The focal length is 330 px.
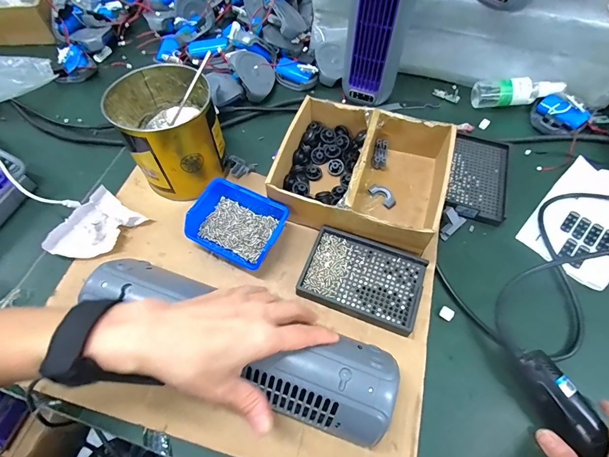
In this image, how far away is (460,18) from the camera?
486 mm

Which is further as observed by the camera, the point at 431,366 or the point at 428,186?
the point at 428,186

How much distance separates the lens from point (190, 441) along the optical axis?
316 millimetres

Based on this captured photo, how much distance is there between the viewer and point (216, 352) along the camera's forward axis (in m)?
0.23

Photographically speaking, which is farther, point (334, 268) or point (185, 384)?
point (334, 268)

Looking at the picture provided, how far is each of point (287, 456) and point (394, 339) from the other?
6.25 inches

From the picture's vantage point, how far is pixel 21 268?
39.9 cm

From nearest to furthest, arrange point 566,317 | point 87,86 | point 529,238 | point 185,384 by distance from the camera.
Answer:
point 185,384 < point 566,317 < point 529,238 < point 87,86

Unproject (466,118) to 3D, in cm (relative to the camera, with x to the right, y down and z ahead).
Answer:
(26.2, -17.7, 52.6)

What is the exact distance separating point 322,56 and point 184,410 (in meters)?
0.55

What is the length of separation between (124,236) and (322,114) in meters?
0.32

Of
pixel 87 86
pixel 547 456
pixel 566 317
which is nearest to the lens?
pixel 547 456

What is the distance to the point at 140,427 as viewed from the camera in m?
0.33

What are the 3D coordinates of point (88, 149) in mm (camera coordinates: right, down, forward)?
(-327, -120, 495)

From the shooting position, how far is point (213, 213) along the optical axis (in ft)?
1.37

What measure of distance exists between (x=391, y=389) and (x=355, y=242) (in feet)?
0.58

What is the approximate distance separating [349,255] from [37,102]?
0.59 m

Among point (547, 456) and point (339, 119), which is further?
point (339, 119)

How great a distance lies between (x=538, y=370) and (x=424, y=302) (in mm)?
120

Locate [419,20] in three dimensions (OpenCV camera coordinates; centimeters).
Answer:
(17.0, -30.8, 48.2)

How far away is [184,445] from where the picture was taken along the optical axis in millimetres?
316

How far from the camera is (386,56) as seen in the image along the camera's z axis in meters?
0.46

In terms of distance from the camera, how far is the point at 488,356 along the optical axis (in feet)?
1.17
